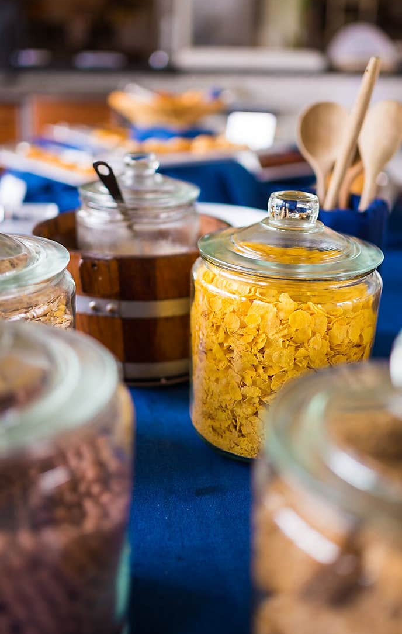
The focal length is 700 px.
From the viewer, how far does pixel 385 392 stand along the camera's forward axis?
381 mm

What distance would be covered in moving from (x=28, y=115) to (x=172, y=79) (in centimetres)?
80

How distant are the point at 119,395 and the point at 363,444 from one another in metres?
0.15

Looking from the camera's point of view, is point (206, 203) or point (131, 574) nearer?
point (131, 574)

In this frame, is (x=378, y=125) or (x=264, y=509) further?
(x=378, y=125)

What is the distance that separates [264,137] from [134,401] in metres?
2.02

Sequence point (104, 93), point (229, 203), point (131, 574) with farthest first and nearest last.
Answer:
point (104, 93)
point (229, 203)
point (131, 574)

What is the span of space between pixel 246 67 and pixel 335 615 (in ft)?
13.6

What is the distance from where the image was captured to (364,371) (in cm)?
42

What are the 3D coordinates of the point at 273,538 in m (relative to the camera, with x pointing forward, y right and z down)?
(0.37, 0.04, 0.12)

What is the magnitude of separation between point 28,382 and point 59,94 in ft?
11.8

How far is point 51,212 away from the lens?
1.31 m

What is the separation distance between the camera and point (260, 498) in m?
0.38

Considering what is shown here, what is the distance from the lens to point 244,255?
643 millimetres

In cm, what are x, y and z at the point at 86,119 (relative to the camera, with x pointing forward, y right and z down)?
(381, -62, -108)

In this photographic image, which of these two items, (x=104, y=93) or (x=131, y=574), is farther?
(x=104, y=93)

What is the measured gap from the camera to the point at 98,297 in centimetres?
82

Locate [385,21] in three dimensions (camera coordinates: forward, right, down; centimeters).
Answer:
(642, 172, -275)

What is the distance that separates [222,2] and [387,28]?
7.88 feet

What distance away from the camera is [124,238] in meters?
0.87

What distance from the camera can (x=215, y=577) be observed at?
0.55 m

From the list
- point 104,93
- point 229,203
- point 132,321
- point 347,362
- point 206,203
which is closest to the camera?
point 347,362

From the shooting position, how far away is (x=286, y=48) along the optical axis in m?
4.91
